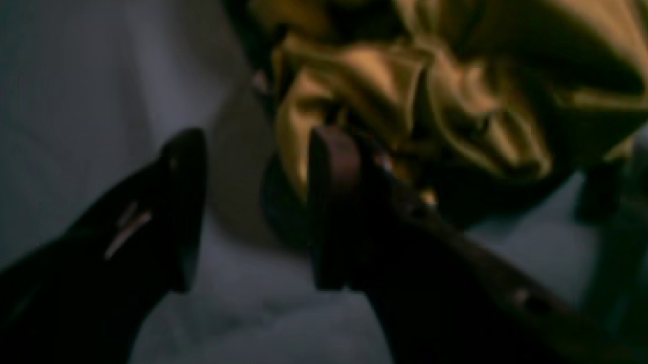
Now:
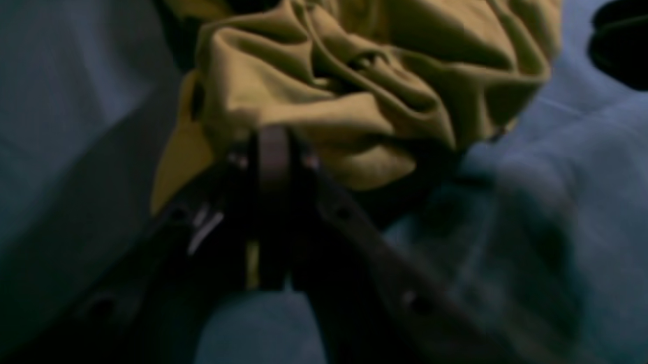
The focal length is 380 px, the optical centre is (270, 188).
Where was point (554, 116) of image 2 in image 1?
out of view
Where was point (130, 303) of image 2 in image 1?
on the gripper
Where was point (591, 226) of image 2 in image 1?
out of view
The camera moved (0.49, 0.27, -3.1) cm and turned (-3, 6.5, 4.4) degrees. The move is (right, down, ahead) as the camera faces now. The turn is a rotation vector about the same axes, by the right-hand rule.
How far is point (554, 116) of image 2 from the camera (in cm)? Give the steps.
In image 1: out of view, so can't triangulate
Depth by eye ≈ 29.7 cm
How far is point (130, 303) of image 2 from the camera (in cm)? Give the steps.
In image 1: it moves with the camera, so can't triangulate
Depth by eye ≈ 6.1 cm
